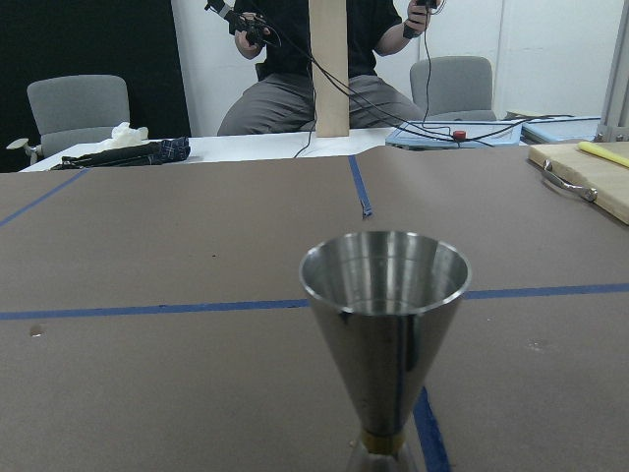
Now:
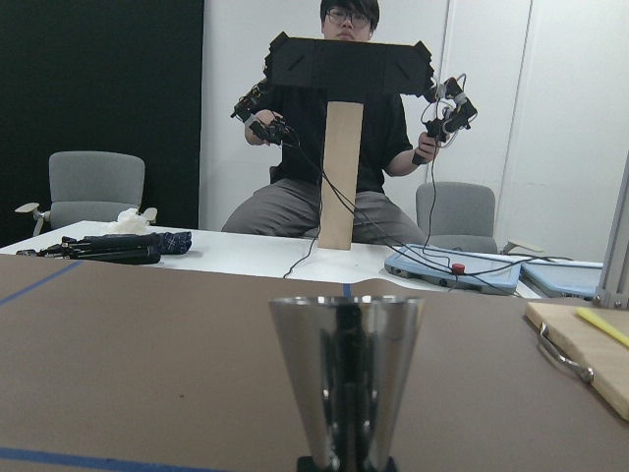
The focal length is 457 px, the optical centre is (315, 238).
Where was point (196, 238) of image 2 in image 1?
[193, 144]
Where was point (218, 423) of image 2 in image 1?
[252, 270]
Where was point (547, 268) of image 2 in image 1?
[549, 125]
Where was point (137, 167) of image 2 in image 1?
[118, 87]
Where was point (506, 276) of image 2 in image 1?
[508, 137]
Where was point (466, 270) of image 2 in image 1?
[467, 136]
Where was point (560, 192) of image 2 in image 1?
[559, 53]
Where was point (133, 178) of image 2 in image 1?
[116, 99]
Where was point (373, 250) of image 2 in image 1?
[373, 133]
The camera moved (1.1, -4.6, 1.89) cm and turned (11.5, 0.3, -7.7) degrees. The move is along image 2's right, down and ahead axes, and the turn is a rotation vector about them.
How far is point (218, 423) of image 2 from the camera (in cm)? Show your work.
Match in image 1: (252, 270)
Lens distortion: small
With the camera's turn undone = (252, 270) rotated by (-11.5, -0.3, 7.7) degrees = (237, 355)
Parallax in y = 355 - 423 = -68 px
Pixels from centre = 355 - 238 = 117 px
Depth = (focal length × move down - pixels from centre × move ahead) / parallax = (457 × (-4.6) - 117 × 1.89) / (-68) = (-2102.2 - 221.13) / (-68) = -2323.33 / (-68) = 34.2 cm
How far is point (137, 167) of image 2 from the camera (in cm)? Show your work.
Match in image 1: (118, 87)
Lens distortion: small
With the camera's turn undone = (118, 87) rotated by (-11.5, -0.3, 7.7) degrees = (140, 160)
Parallax in y = 160 - 167 = -7 px, too small to triangulate
Depth ≈ 229.4 cm
